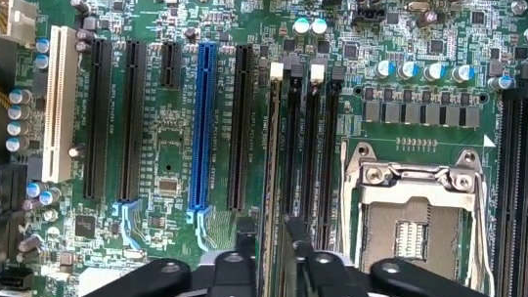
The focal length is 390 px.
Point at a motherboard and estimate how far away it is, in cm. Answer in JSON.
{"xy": [218, 100], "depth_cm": 21.7}
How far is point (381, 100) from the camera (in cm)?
20.9
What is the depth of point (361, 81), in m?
0.210
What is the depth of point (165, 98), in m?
0.219
